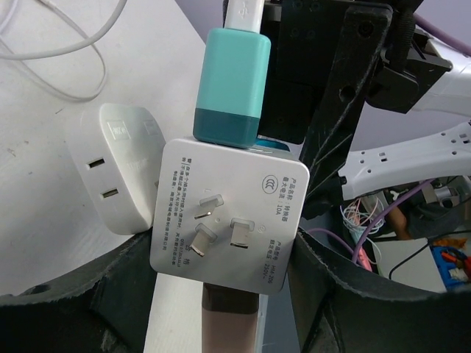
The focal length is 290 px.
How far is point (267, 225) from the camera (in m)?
0.116
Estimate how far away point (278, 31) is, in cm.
17.9
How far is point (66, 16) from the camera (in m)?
0.317
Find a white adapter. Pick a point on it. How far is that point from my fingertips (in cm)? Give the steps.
Where the fingertips would meet: pixel (224, 226), depth ≈ 14.8 cm
White adapter: pixel (115, 141), depth ≈ 11.2 cm
Forward = object depth − fingertip depth = 11.2 − 14.8 = -3.6 cm
Right of the fingertips ≈ -4.1 cm
Down from the fingertips ≈ -3.9 cm
Distance = √(forward² + right² + down²) = √((-3.6)² + (-4.1)² + (-3.9)²) = 6.7 cm
